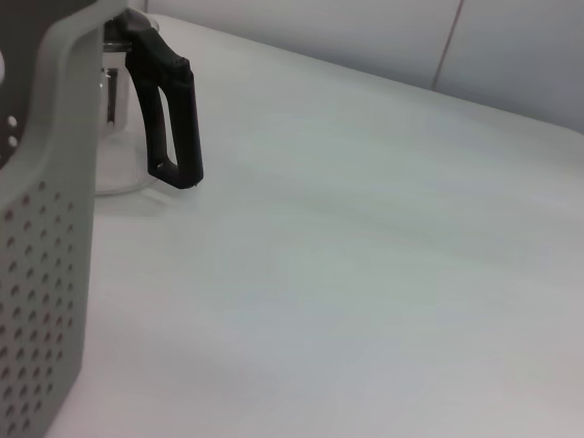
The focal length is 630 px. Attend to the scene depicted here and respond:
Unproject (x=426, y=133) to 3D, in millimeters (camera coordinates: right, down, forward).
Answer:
(148, -94, 697)

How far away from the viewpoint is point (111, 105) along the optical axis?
46.2 cm

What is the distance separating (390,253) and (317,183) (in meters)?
0.106

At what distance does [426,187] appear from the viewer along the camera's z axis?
0.591 m

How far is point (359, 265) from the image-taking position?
0.462 meters

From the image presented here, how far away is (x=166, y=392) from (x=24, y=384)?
0.312 feet

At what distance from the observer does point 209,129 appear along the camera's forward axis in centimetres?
59.9

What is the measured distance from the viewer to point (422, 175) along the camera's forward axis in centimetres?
61.0

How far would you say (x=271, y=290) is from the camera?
0.417 meters

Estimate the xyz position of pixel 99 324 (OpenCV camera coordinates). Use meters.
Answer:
(-0.110, 0.060, 0.361)

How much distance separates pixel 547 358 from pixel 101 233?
31.0 cm

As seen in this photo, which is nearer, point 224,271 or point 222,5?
point 224,271

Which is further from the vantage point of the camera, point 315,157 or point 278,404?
point 315,157

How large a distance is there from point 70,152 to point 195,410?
0.509ft

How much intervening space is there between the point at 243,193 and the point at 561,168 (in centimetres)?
37.7

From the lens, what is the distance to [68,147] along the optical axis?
0.231 m

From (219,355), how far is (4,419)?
13.9cm

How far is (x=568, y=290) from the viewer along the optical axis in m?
0.493

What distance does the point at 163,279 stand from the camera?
0.405 metres

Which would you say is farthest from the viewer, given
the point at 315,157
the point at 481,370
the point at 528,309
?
the point at 315,157

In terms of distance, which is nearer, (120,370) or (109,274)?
(120,370)

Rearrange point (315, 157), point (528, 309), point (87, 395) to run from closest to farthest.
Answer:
point (87, 395), point (528, 309), point (315, 157)

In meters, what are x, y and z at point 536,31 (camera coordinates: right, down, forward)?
(0.300, -0.230, 0.786)
